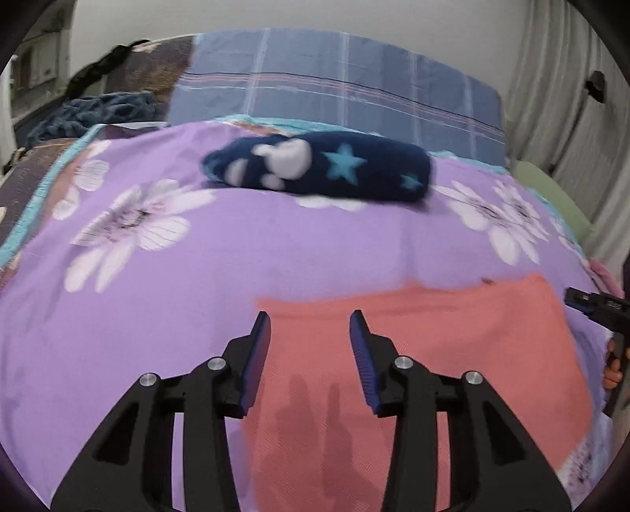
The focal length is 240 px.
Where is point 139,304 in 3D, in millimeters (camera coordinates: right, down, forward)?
(-155, 44, 174)

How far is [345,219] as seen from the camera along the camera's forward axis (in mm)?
284

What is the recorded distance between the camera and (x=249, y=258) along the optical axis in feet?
0.743

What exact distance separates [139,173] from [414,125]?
2.998ft

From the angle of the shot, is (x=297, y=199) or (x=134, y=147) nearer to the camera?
(x=297, y=199)

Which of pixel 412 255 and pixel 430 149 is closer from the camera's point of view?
pixel 412 255

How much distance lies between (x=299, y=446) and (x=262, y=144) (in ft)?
1.232

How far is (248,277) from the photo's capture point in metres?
0.210

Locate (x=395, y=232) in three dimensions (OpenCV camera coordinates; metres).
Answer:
(0.098, -0.028, 0.271)

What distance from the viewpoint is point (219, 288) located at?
19.6 cm

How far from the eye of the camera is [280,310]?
18.2 cm

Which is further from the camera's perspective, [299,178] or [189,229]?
[299,178]

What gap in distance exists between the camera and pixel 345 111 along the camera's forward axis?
0.716 metres

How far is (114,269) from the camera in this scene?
20.2 cm

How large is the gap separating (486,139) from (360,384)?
3.962 feet

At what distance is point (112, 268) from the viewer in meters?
0.203

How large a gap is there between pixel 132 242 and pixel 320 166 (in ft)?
0.869

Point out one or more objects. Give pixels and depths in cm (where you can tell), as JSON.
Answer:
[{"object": "salmon-pink cloth", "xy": [414, 354]}, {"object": "purple flowered bedspread", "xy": [196, 275], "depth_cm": 20.4}, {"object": "blue plaid quilt", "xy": [335, 86], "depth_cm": 69.7}, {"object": "green cushion", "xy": [551, 193]}]
